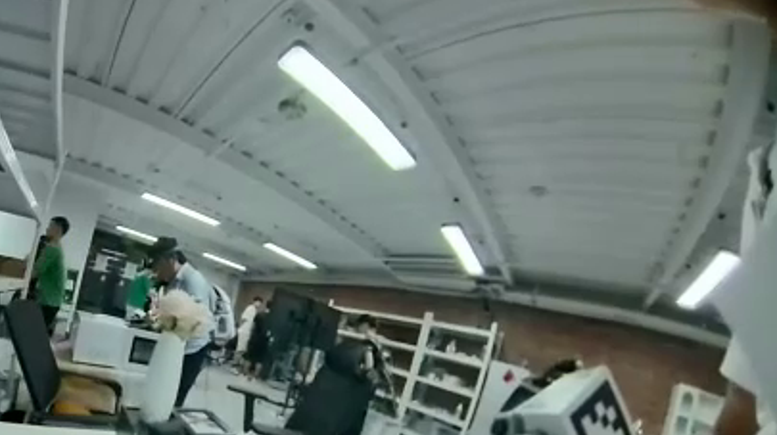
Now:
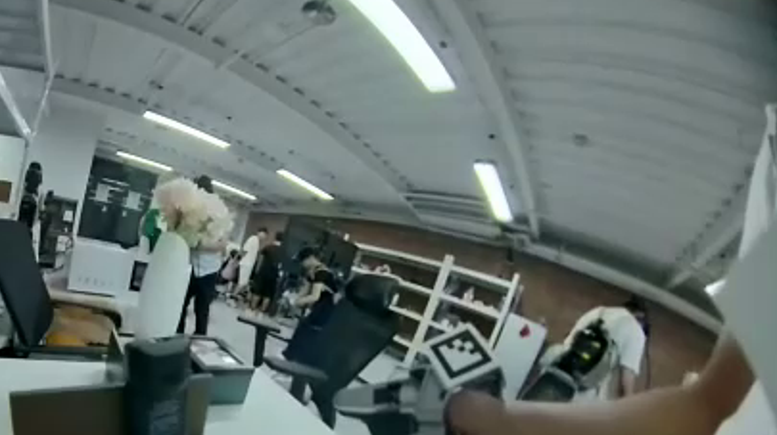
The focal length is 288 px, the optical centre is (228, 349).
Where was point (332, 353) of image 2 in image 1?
[315, 417]
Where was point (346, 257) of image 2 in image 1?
[331, 322]
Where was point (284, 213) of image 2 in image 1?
[273, 282]
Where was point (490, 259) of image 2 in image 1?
[468, 311]
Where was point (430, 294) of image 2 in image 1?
[415, 350]
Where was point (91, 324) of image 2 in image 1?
[93, 393]
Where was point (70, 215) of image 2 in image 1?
[71, 284]
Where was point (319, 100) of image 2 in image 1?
[298, 181]
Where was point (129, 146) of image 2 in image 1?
[128, 221]
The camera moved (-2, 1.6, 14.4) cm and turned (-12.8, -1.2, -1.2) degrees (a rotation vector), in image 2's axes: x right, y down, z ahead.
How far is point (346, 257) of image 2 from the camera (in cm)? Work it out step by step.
Same point in image 1: (331, 322)
Lens distortion: small
Without the rotation = (331, 322) rotated by (12.8, 1.2, 1.2) degrees = (344, 256)
Shift in x = 344 - 346 = -2 px, too small to triangulate
Depth by eye ~ 386.3 cm
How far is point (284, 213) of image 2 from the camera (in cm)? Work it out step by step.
Same point in image 1: (273, 282)
Lens distortion: too large to triangulate
Depth by eye ~ 500.9 cm
